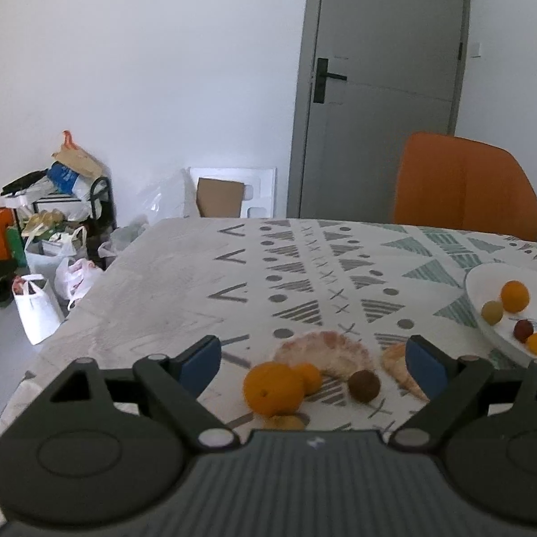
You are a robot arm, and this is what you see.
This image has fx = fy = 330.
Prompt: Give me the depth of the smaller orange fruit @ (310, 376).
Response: 24 centimeters

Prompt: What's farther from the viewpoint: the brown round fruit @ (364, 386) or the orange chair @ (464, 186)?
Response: The orange chair

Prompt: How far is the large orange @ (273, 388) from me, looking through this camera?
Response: 21 centimeters

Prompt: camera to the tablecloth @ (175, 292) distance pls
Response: 34 centimeters

